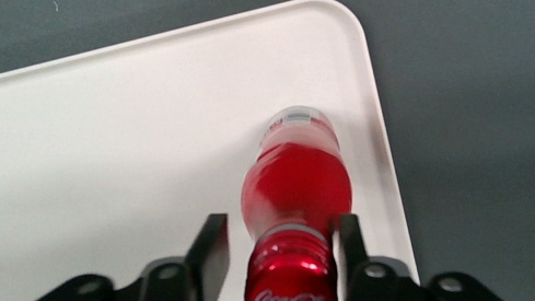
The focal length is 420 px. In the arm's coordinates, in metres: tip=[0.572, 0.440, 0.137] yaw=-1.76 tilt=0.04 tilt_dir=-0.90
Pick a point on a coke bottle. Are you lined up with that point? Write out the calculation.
Coke bottle: pixel (291, 183)
Going straight down, the gripper lands at: (277, 236)
Offset right in the picture: about 0.005 m
Offset up in the picture: about 0.016 m
Picture right, in the arm's axes = (cos(yaw), sin(yaw)) = (cos(-1.76), sin(-1.76)) = (-0.188, -0.982)
Picture up, in the arm's axes = (-sin(yaw), cos(yaw)) = (0.982, -0.188)
Move = offset right * picture right + offset up * picture up = 0.005 * (-0.188, -0.982) + 0.016 * (0.982, -0.188) = (0.015, -0.008) m
New position = tip + move = (0.572, 0.440) + (0.015, -0.008) = (0.587, 0.432) m
Length of the move = sqrt(0.015^2 + (-0.008)^2) = 0.017 m
Lined up (within 0.02 m)? 0.017 < 0.02, so yes
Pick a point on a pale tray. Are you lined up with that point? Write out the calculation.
Pale tray: pixel (114, 146)
Going straight down, the gripper lands at: (277, 236)
Offset right in the picture: about -0.124 m
Offset up in the picture: about 0.002 m
Picture right, in the arm's axes = (cos(yaw), sin(yaw)) = (cos(-1.76), sin(-1.76)) = (-0.188, -0.982)
Picture up, in the arm's axes = (-sin(yaw), cos(yaw)) = (0.982, -0.188)
Move = offset right * picture right + offset up * picture up = -0.124 * (-0.188, -0.982) + 0.002 * (0.982, -0.188) = (0.025, 0.121) m
New position = tip + move = (0.572, 0.440) + (0.025, 0.121) = (0.597, 0.561) m
Length of the move = sqrt(0.025^2 + 0.121^2) = 0.124 m
Lined up (within 0.02 m)? 0.124 >= 0.02, so no
